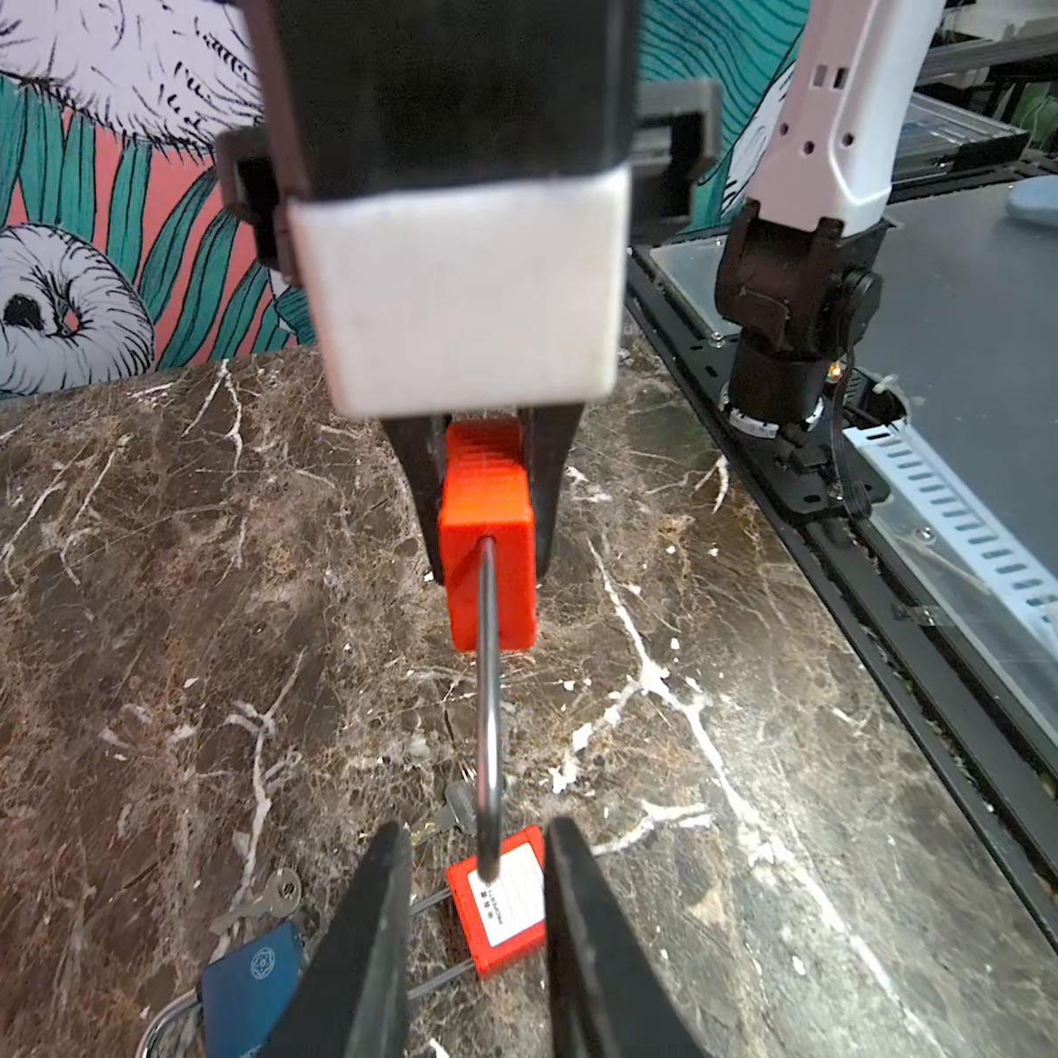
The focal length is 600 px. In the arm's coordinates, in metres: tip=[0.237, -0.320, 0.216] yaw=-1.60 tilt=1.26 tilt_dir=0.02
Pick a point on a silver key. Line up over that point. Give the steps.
Silver key: at (275, 901)
Going straight down, the gripper lands at: (544, 1035)
Offset right in the image ≈ -0.120 m
Offset up in the image ≈ 0.048 m
Image right, in the arm's axes = (cos(yaw), sin(yaw)) = (cos(-1.60), sin(-1.60)) = (-0.029, -1.000)
Image up, in the arm's axes = (-sin(yaw), cos(yaw)) = (1.000, -0.029)
Move = offset right × image right + offset up × image up = -0.120 × (-0.029, -1.000) + 0.048 × (1.000, -0.029) = (0.051, 0.119) m
Target = tip + move = (0.237, -0.320) + (0.051, 0.119) = (0.288, -0.201) m
Length of the move = √(0.051² + 0.119²) = 0.129 m
Already lined up (within 0.02 m)? 0.129 ≥ 0.02, so no
